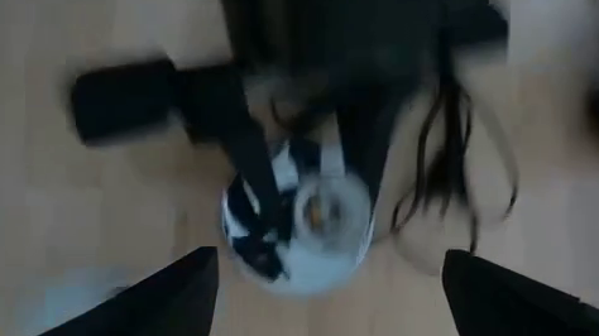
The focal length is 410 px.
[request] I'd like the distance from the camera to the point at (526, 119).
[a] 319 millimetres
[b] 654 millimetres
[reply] a
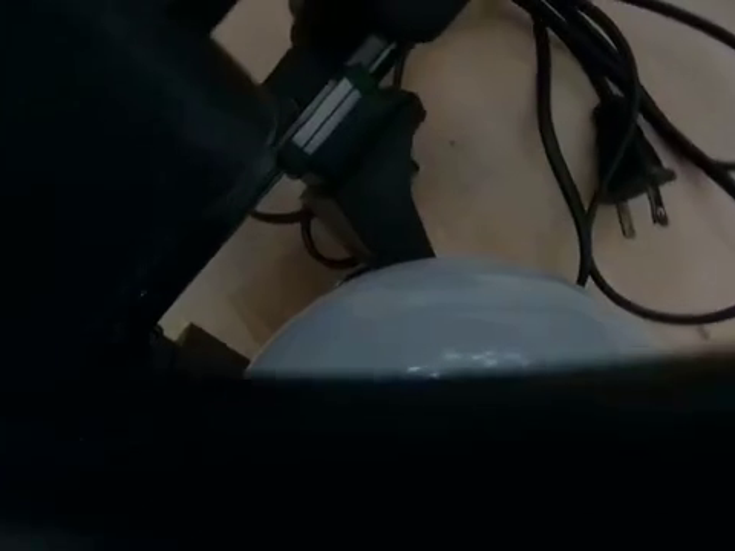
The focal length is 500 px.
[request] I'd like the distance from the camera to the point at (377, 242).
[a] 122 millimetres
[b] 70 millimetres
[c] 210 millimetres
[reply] a
